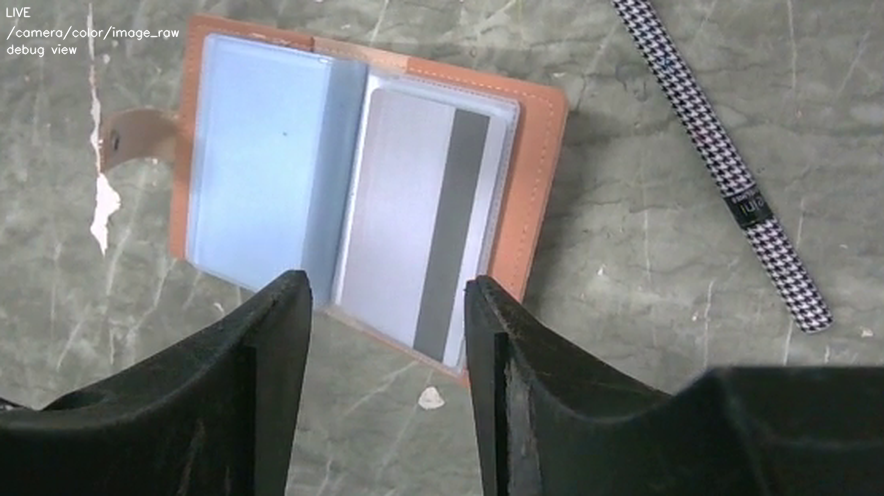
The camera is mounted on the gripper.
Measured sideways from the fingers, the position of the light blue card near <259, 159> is 54 millimeters to the left.
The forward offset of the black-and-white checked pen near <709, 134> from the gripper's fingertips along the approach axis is 49 millimeters.
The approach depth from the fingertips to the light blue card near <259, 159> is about 83 millimeters.
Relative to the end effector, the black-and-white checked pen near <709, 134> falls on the right.
